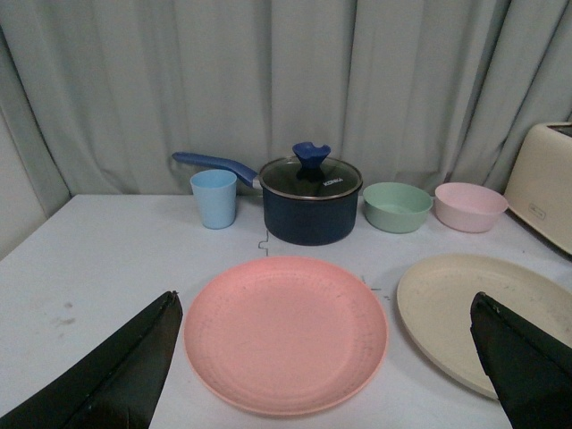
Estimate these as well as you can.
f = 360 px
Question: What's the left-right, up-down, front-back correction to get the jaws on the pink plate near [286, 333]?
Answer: Left by 0.008m, down by 0.254m and forward by 0.217m

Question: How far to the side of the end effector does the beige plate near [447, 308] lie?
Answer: Right by 0.193m

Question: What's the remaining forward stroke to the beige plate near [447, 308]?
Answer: 0.251m

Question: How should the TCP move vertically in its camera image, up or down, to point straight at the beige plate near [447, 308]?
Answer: Down

